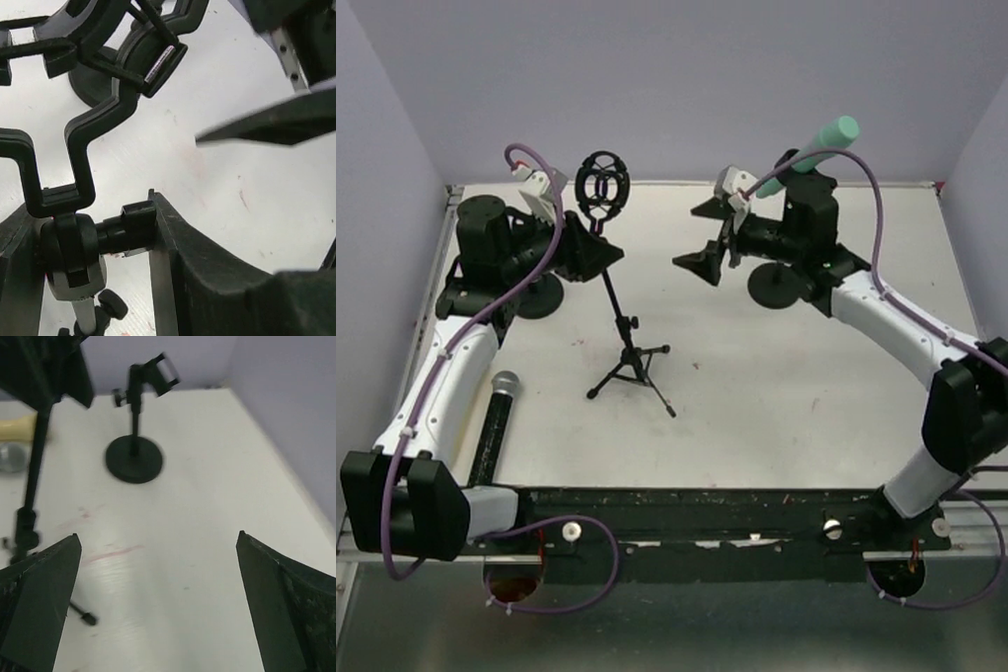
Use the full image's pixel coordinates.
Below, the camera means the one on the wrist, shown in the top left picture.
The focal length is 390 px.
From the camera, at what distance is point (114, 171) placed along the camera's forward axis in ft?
1.626

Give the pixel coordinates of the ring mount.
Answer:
(11, 39)

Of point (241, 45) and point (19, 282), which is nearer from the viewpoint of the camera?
point (19, 282)

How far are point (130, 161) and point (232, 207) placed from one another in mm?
169

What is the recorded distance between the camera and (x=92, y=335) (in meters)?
0.251

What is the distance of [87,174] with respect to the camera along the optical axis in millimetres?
106

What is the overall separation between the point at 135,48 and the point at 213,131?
0.132 meters

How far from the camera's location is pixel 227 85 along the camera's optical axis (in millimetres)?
688

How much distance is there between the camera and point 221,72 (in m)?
0.696

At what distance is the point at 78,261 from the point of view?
0.389ft

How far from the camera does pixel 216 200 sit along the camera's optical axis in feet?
1.860

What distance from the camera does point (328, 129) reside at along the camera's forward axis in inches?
8.86

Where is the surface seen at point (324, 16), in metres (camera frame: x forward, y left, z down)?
(0.243, -0.094, -0.092)

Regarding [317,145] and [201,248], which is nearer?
[201,248]

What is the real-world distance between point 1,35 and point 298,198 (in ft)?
2.070

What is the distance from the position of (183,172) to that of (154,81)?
1.511 feet

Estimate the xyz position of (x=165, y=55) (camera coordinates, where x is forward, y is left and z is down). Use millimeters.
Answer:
(96, 1, -28)
